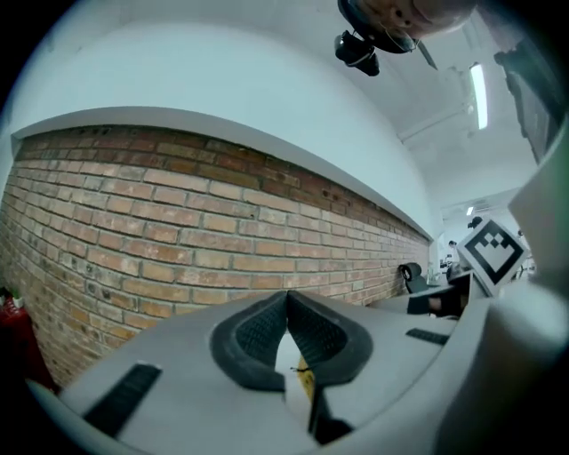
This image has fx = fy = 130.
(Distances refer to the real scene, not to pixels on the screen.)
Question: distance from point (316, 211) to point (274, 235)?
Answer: Roughly 236 mm

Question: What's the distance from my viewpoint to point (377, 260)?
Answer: Roughly 791 mm

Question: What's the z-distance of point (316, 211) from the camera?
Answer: Roughly 596 mm

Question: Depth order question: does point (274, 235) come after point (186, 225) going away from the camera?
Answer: Yes

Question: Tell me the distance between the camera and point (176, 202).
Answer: Roughly 347 mm

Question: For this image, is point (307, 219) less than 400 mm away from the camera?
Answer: No

